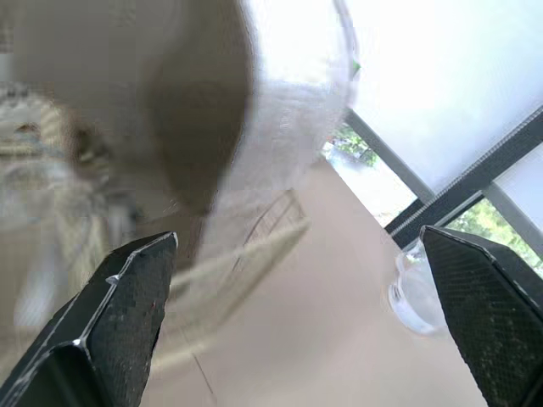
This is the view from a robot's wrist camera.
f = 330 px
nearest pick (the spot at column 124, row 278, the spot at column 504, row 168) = The spot at column 124, row 278.
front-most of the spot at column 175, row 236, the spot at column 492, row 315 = The spot at column 492, row 315.
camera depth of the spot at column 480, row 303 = 7.3 cm.
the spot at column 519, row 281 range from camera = 6.4 cm.
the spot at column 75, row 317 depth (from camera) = 6.0 cm.
